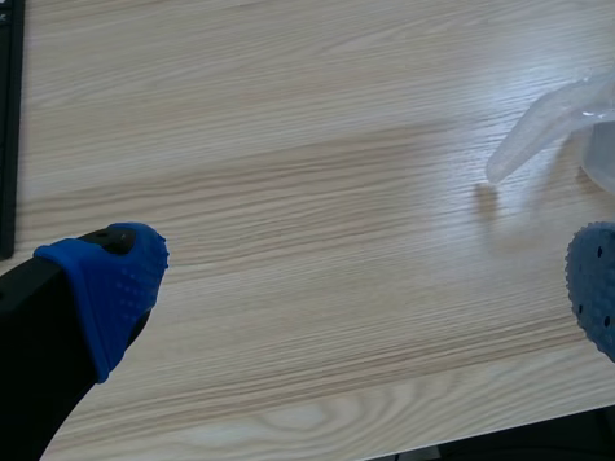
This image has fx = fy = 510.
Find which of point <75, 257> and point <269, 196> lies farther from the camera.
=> point <269, 196>
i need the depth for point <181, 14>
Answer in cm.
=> 40.8 cm
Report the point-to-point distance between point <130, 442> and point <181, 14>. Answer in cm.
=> 31.5 cm
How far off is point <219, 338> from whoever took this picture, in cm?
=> 31.0 cm
